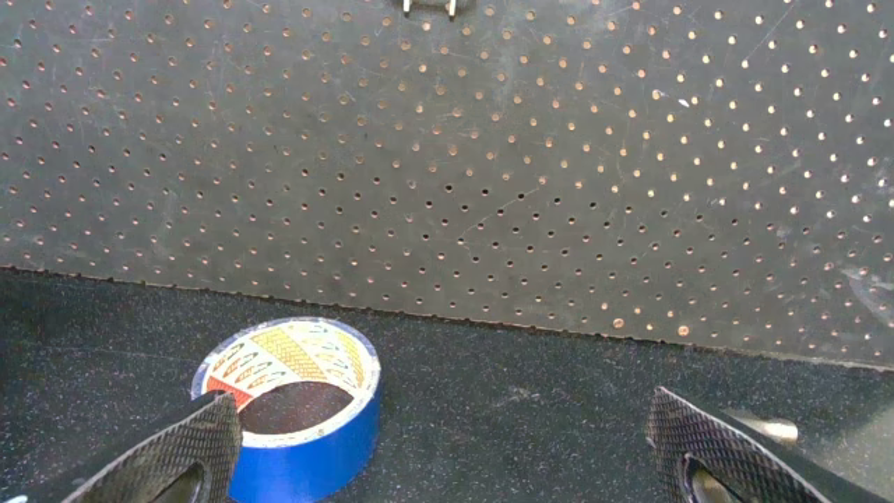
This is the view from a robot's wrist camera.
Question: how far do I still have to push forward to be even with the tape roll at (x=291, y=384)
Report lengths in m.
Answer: 0.141

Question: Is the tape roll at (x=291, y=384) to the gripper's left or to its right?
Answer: left

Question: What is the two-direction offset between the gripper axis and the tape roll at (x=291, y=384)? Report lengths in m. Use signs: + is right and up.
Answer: -0.100, -0.136

